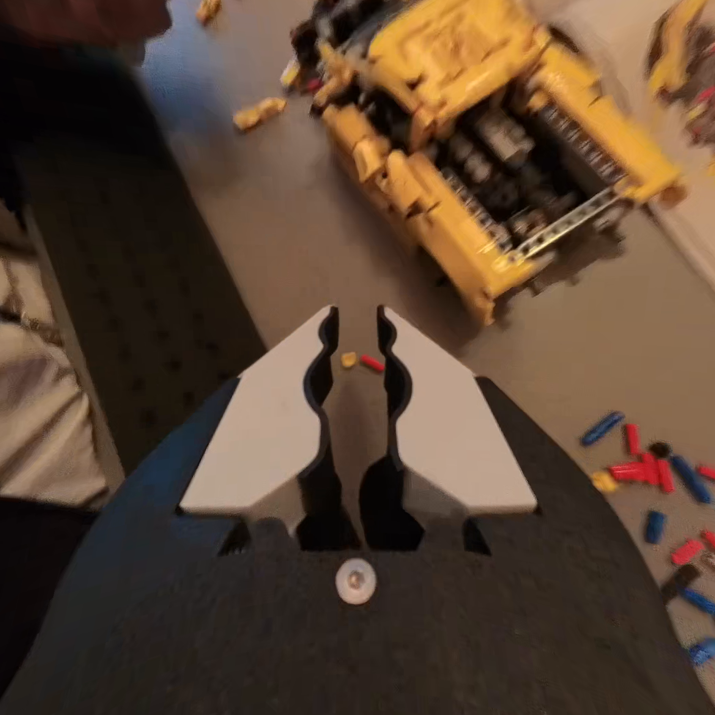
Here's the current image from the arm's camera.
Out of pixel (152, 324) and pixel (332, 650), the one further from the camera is pixel (152, 324).
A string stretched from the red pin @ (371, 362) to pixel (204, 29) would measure 30 cm.
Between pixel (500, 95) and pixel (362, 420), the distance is 19 cm.
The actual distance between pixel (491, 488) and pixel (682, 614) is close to 19 cm.
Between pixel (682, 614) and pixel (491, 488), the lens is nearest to pixel (491, 488).
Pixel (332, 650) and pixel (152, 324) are 21 cm apart.
